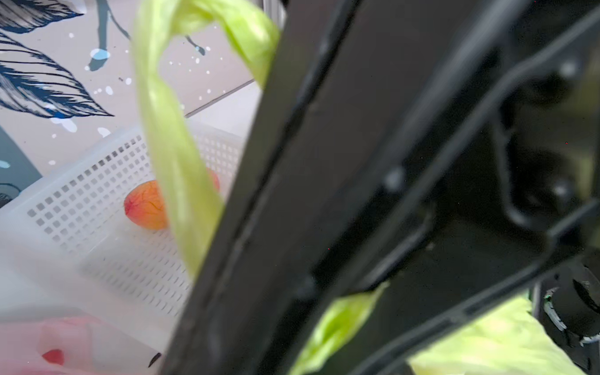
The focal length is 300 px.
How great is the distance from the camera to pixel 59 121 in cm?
54.6

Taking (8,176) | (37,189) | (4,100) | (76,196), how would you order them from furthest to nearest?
(8,176)
(4,100)
(76,196)
(37,189)

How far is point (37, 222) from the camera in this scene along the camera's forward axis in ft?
1.288

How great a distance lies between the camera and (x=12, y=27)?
0.459m

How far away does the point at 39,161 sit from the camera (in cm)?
54.4

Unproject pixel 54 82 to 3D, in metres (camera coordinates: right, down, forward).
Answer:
(-0.389, -0.160, 0.522)

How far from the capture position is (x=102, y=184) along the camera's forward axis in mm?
453

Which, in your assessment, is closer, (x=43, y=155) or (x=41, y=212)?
(x=41, y=212)

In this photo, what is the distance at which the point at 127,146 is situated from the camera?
0.473 metres

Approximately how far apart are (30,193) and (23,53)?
228mm

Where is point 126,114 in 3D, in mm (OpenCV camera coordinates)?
(-337, -137, 627)

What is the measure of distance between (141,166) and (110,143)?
54mm

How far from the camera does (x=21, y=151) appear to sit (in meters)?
0.522

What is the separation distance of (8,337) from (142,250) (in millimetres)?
144

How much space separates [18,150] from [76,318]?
29.9 centimetres

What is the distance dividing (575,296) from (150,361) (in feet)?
1.701

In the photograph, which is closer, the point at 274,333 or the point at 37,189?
the point at 274,333

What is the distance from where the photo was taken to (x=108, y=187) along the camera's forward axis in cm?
45.9

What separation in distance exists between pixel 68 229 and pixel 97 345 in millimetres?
145

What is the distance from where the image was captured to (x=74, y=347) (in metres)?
0.370

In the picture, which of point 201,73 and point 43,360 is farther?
point 201,73

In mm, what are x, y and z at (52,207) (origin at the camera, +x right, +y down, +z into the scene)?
(-301, 22, 405)

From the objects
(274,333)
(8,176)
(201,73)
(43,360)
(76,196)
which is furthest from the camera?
(201,73)
